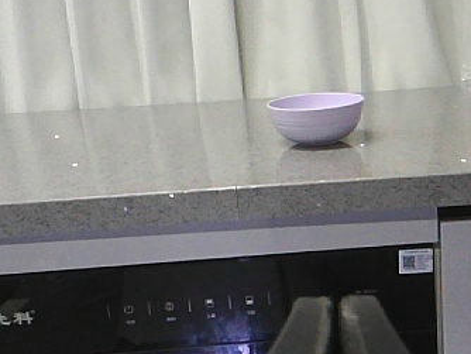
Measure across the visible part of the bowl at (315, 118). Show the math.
Actual size: about 11.7 cm
Endpoints: (271, 118), (360, 118)
Apparent size = 360 - 271 = 89 px
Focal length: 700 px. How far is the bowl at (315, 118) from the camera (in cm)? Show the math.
Distance = focal length * actual size / apparent size = 700 * 11.7 / 89 = 92.0 cm
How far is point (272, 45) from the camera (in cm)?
138.8
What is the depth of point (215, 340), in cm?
84.5
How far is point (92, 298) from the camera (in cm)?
82.5
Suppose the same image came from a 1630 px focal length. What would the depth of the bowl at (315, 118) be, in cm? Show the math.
Distance = focal length * actual size / apparent size = 1630 * 11.7 / 89 = 214.3 cm
